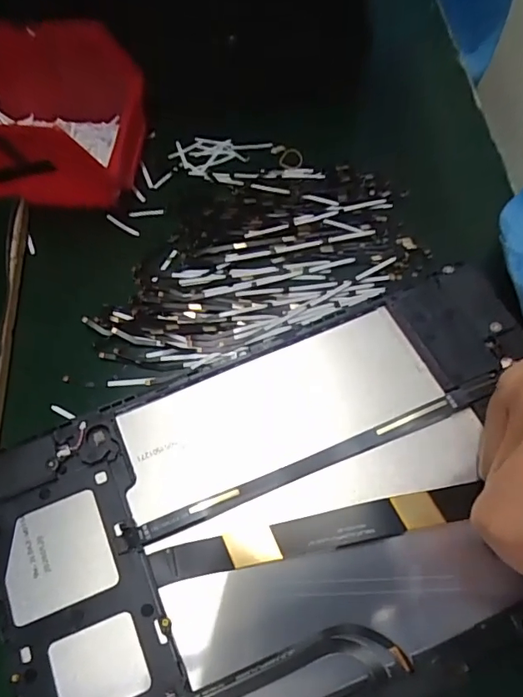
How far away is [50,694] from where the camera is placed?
0.14 meters

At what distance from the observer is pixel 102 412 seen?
205 mm

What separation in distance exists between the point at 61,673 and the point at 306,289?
0.857ft

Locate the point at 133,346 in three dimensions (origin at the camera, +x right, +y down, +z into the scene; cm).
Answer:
(-8.3, 0.1, 31.7)

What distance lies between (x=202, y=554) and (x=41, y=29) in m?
0.39

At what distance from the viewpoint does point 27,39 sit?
39.8 centimetres

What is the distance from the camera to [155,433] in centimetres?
20.3

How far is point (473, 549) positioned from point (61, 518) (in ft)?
0.51

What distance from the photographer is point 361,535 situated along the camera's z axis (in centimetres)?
17.2

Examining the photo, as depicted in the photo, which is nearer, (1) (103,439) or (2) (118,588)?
(2) (118,588)

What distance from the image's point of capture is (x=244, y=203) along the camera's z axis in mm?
381

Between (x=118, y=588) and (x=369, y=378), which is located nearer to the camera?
(x=118, y=588)

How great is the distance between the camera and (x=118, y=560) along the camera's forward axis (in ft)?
0.56

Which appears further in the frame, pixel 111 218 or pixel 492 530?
pixel 111 218

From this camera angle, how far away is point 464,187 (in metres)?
0.42

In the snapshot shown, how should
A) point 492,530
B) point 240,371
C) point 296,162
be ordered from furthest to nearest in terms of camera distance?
point 296,162, point 240,371, point 492,530

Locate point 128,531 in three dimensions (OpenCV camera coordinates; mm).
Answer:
(-51, 71, 175)

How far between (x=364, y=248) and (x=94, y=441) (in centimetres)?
23.4

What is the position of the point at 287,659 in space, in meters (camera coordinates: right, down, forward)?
(0.009, 0.107, 0.151)

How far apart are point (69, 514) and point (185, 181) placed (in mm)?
293

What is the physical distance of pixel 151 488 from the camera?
18.8 centimetres

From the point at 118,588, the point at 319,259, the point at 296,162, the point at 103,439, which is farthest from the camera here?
the point at 296,162

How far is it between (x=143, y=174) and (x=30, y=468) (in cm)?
28.7
